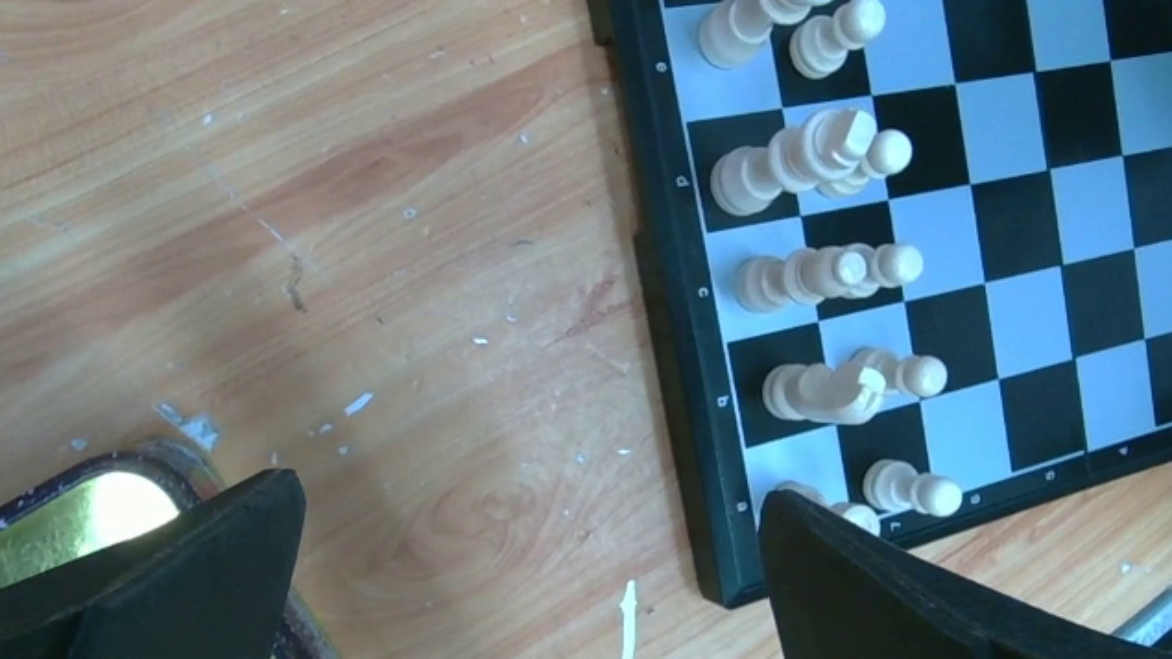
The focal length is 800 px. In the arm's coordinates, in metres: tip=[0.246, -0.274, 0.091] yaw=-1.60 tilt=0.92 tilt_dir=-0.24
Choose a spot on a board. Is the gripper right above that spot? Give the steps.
Board: at (1078, 71)
Going straight down, the gripper lands at: (454, 466)
Error right in the picture ≈ 0.201 m
Error up in the picture ≈ 0.133 m
Picture right, in the arm's axes = (cos(yaw), sin(yaw)) = (cos(-1.60), sin(-1.60)) = (-0.029, -1.000)
Picture up, in the arm's axes = (-sin(yaw), cos(yaw)) = (1.000, -0.029)
Move = error right · picture right + error up · picture up = 0.201 · (-0.029, -1.000) + 0.133 · (1.000, -0.029) = (0.127, -0.205) m
New position = tip + move = (0.246, -0.274) + (0.127, -0.205) = (0.373, -0.479) m
Distance to move = √(0.127² + (-0.205)²) = 0.241 m
Lined up (within 0.02 m)? 0.241 ≥ 0.02, so no
